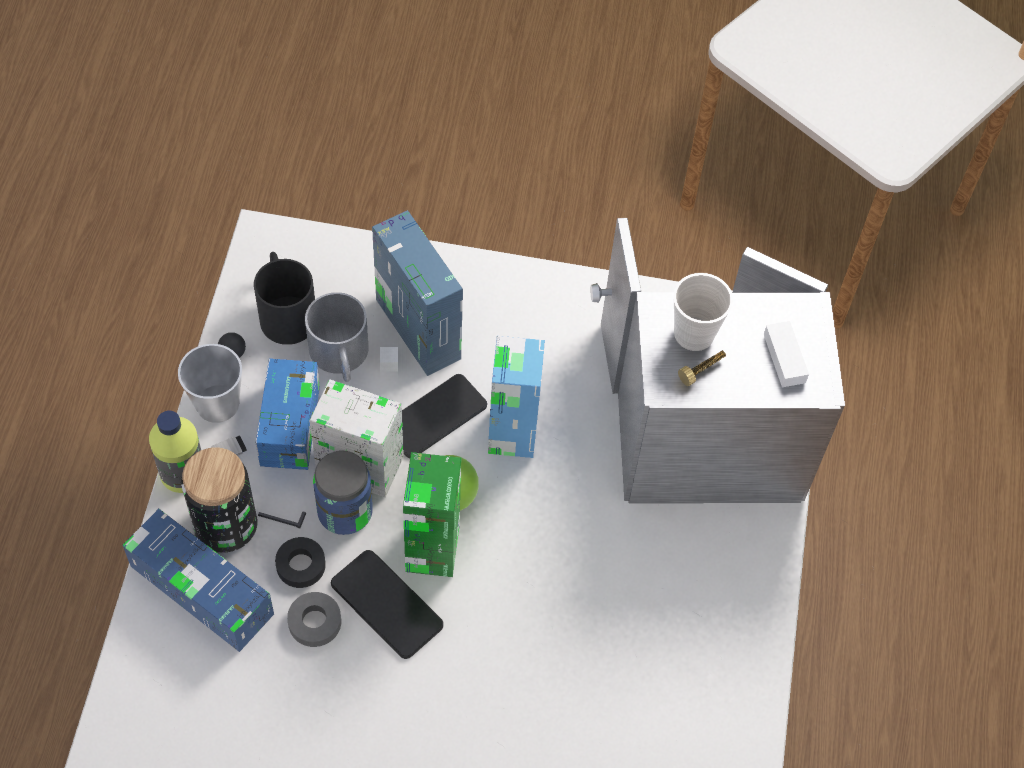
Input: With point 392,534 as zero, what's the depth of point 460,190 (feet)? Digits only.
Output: 3.4
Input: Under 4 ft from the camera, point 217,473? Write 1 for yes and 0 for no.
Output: 0
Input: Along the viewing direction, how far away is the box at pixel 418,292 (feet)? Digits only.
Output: 7.5
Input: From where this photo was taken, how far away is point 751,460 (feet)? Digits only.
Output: 7.4
